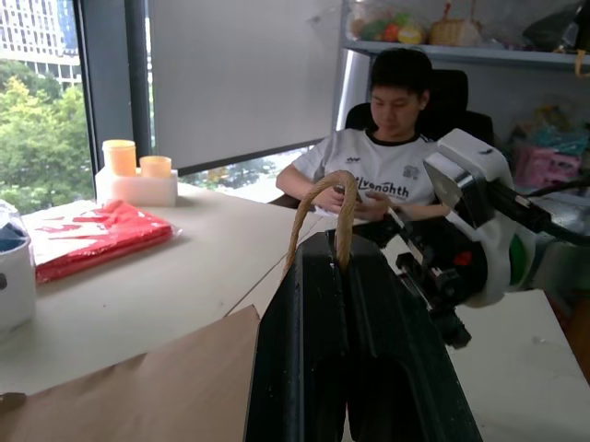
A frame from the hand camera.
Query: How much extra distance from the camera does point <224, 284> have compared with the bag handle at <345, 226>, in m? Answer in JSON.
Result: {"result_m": 0.403}
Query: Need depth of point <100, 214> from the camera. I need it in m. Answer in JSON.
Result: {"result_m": 0.591}
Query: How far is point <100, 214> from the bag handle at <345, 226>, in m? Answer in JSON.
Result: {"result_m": 0.607}
